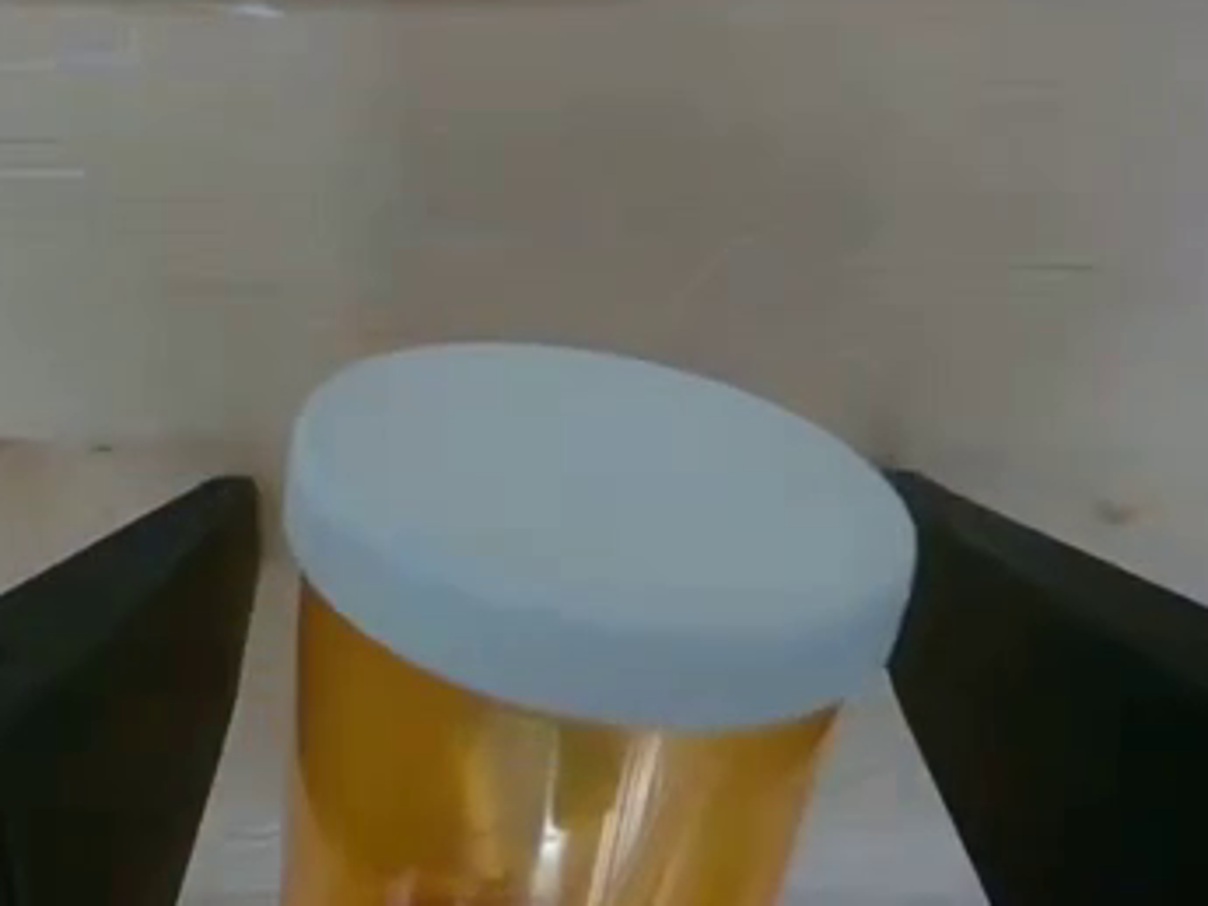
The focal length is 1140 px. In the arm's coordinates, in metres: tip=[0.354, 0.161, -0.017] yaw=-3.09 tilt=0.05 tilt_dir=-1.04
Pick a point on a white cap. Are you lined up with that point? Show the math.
White cap: pixel (582, 526)
Spot straight below the gripper: (562, 516)
Error right in the image ≈ 0.000 m
Error up in the image ≈ 0.011 m
Image right, in the arm's axes = (cos(yaw), sin(yaw)) = (cos(-3.09), sin(-3.09)) = (-0.999, -0.052)
Image up, in the arm's axes = (-sin(yaw), cos(yaw)) = (0.052, -0.999)
Move = error right · image right + error up · image up = 0.000 · (-0.999, -0.052) + 0.011 · (0.052, -0.999) = (0.001, -0.011) m
Target = tip + move = (0.354, 0.161) + (0.001, -0.011) = (0.355, 0.150) m
Distance to move = √(0.001² + (-0.011)²) = 0.011 m
Lined up (within 0.02 m)? 0.011 < 0.02, so yes
